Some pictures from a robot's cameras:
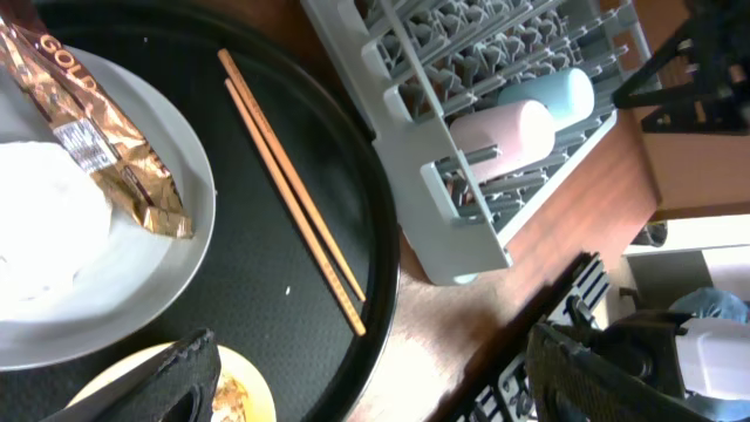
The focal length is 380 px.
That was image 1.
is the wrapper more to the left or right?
left
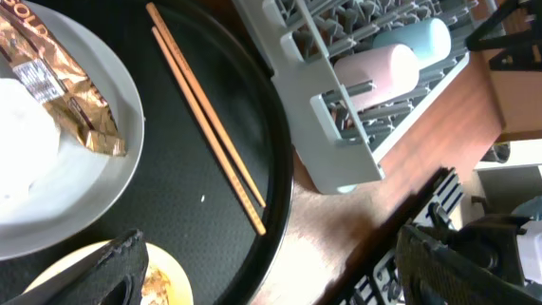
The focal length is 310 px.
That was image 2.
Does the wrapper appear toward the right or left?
left
